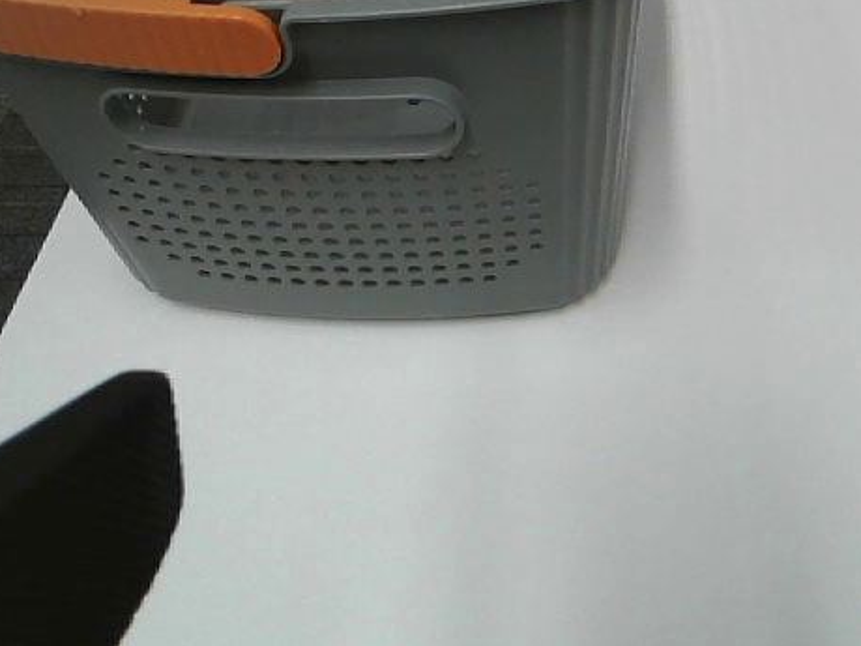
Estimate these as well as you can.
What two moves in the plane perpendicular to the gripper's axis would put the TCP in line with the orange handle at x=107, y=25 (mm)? left: 144mm, up: 15mm
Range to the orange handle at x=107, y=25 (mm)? 308mm
